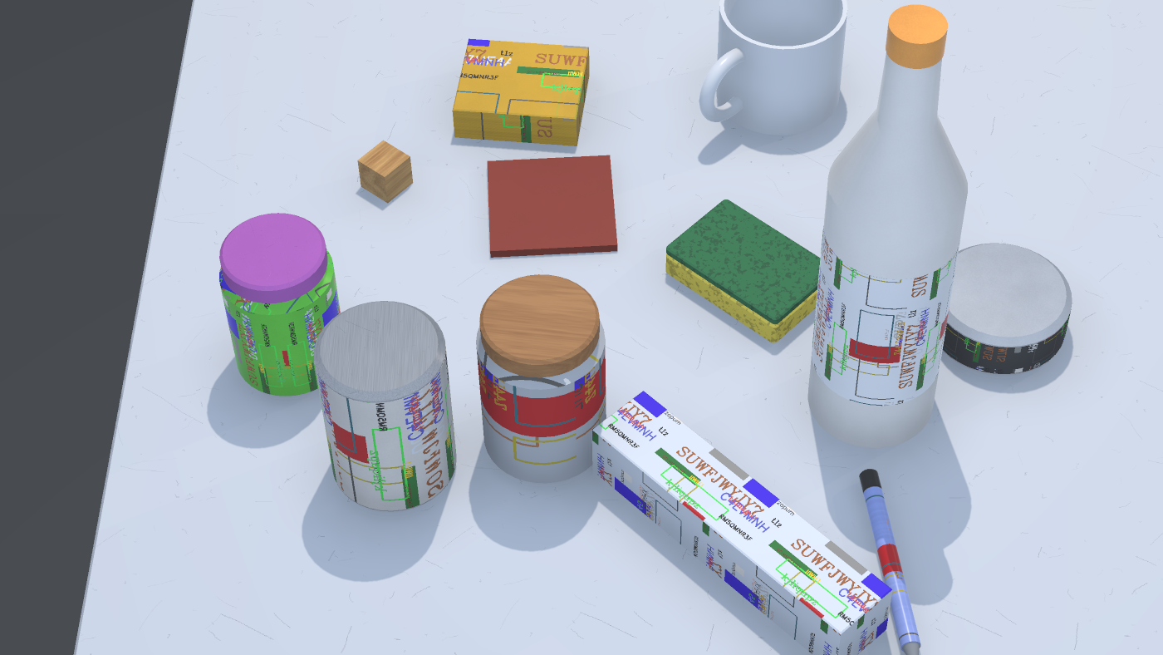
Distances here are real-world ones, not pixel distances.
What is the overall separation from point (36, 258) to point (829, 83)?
1.32 m

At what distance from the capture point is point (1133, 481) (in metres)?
1.31

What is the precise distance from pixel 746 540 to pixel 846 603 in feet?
0.22

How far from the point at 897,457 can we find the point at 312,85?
19.66 inches

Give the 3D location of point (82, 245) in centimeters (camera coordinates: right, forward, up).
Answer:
(-57.2, 255.9, 9.4)

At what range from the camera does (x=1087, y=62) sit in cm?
155.1

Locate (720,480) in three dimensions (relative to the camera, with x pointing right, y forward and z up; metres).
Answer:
(0.079, 1.269, -0.087)

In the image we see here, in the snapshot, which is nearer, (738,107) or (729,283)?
(729,283)

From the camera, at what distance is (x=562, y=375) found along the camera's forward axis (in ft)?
4.10

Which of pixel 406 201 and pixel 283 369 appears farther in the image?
pixel 406 201

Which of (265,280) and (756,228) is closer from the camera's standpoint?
(265,280)

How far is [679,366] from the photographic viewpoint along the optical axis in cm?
137.8

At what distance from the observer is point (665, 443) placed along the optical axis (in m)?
1.29

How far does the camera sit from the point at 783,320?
1.38 meters

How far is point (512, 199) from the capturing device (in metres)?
1.47

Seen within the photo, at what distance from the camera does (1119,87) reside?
1.53 meters

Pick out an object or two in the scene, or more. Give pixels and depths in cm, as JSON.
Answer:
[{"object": "jar", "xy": [277, 300], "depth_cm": 129.8}, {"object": "box", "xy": [522, 92], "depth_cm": 150.2}]

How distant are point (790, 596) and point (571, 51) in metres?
0.47
